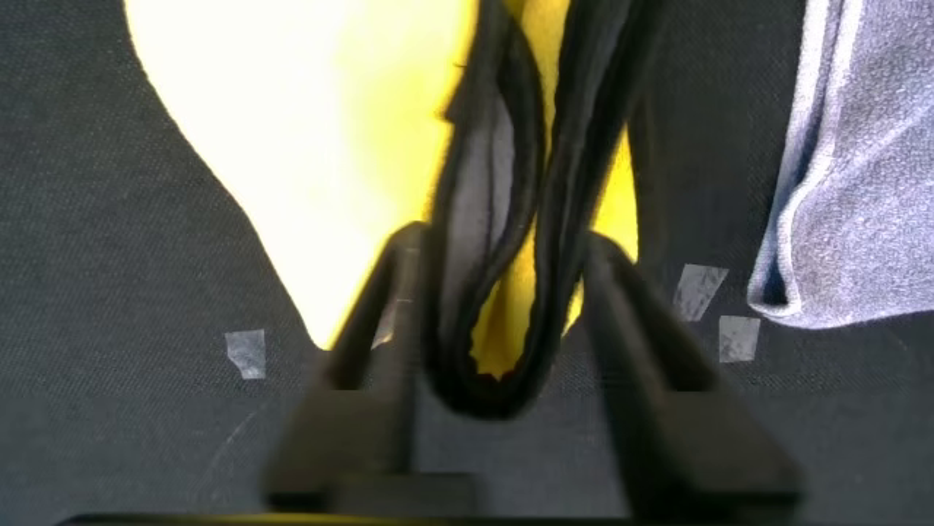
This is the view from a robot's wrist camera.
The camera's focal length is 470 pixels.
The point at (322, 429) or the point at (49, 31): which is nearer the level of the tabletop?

point at (49, 31)

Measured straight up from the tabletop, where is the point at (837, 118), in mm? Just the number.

15

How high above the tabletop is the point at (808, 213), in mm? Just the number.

16

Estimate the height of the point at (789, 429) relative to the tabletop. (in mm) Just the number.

0

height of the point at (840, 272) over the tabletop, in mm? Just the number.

15

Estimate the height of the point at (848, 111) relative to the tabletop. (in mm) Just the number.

16

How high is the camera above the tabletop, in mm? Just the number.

185

